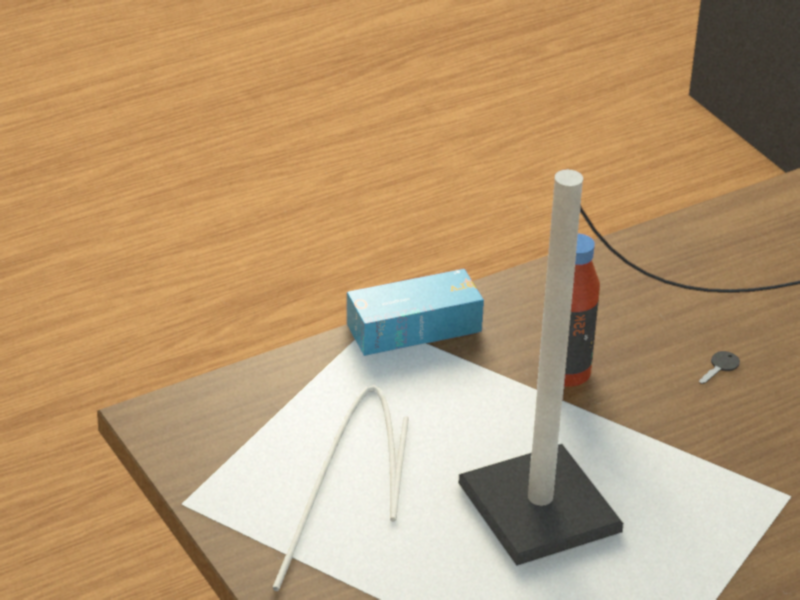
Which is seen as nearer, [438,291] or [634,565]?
[634,565]

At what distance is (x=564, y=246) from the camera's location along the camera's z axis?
1.771 m

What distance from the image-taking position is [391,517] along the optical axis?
1.941m

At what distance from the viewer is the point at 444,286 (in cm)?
214.6

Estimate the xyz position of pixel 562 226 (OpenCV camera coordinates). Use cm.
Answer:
(12.8, -5.8, 175.9)

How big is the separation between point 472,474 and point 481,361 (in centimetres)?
17.8

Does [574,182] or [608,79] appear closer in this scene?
[574,182]

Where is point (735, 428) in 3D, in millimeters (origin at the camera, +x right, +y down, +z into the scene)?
(310, 119, 2056)

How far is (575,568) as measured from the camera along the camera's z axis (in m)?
1.905

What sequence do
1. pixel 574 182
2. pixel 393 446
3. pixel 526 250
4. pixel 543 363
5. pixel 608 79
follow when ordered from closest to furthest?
pixel 574 182
pixel 543 363
pixel 393 446
pixel 526 250
pixel 608 79

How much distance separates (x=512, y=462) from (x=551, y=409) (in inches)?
4.94

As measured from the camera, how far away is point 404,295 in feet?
6.999

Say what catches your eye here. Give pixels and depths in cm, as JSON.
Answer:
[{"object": "box", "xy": [414, 312], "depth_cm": 211.3}]

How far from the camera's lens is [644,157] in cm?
397.1

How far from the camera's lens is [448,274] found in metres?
2.161

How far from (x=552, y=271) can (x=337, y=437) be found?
0.328 m

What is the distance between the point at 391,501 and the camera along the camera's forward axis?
1.957m

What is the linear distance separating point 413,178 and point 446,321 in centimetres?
178.4
